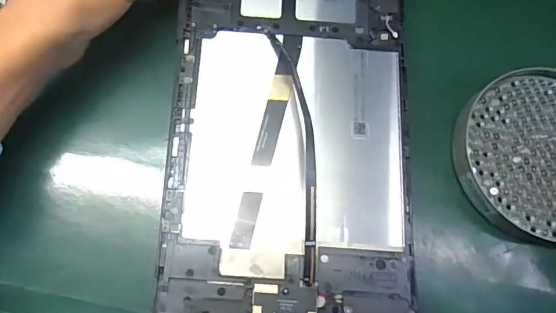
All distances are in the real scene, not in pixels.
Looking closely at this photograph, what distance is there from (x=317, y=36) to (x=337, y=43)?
0.047 feet

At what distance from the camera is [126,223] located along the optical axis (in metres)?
0.287

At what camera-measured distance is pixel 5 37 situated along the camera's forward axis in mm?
225

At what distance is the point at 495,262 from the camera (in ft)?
0.989

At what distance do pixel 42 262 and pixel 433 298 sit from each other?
0.252 metres

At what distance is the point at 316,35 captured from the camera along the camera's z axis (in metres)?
0.297

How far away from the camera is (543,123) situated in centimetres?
31.3

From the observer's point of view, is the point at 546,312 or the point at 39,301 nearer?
the point at 39,301

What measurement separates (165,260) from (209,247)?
0.086 ft

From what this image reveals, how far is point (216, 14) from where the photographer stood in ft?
0.960

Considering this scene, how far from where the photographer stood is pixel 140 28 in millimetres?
312

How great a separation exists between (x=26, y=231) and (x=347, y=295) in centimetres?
20.6

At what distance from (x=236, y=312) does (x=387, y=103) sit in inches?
6.26

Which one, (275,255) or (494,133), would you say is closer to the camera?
(275,255)

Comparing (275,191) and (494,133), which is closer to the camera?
(275,191)

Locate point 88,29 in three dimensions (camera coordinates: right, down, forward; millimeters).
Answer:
(-112, -75, 248)

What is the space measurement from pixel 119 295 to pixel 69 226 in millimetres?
56

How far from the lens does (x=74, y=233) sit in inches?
11.21

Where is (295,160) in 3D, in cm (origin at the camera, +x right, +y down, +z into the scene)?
(1.1, 0.2, 27.8)

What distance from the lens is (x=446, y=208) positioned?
30.7 centimetres

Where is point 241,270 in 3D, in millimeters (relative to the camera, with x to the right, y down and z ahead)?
(-22, 66, 260)
